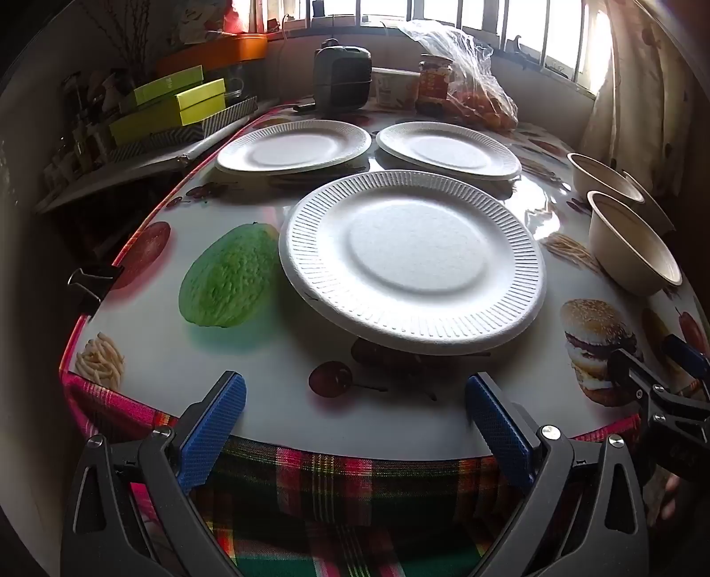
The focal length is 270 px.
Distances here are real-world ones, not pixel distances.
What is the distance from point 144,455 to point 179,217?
21.6cm

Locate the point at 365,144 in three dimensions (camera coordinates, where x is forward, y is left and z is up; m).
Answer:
(0.253, -0.013, 0.160)

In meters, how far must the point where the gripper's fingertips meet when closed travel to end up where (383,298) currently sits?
0.04

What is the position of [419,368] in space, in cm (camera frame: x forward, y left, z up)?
(12.0, -3.0, -3.2)

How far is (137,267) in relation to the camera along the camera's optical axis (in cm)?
16.4

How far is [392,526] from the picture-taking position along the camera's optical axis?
8.5cm

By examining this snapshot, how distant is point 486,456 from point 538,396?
0.04 metres

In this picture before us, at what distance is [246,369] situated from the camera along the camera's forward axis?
119 millimetres

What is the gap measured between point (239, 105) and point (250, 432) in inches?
23.85

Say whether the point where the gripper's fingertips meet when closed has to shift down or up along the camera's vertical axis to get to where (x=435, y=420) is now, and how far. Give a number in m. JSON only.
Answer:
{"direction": "down", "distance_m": 0.018}

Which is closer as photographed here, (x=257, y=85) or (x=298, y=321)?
(x=298, y=321)

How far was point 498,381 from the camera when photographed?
0.11 m

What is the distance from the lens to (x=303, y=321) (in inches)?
5.38

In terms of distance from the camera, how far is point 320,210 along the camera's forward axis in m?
0.18

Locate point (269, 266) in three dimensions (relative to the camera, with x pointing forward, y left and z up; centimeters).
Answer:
(16.1, 5.1, 1.9)

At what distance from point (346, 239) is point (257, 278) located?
6.1 centimetres

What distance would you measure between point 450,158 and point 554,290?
0.20 metres

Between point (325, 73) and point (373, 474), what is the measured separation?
1.678ft

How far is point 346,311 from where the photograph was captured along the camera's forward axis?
12.2cm

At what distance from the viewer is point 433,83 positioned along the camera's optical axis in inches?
15.25

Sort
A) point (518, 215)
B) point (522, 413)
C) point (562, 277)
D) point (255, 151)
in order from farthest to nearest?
point (255, 151), point (518, 215), point (562, 277), point (522, 413)

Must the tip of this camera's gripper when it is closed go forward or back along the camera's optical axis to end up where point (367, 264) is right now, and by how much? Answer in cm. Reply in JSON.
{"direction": "forward", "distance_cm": 2.8}

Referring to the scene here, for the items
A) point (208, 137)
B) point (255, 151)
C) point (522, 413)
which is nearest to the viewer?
point (522, 413)

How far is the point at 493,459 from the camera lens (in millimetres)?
92

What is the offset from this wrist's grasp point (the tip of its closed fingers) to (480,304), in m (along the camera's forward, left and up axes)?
(0.008, -0.070, 0.031)

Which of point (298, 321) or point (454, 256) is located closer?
point (298, 321)

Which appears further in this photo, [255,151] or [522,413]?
[255,151]
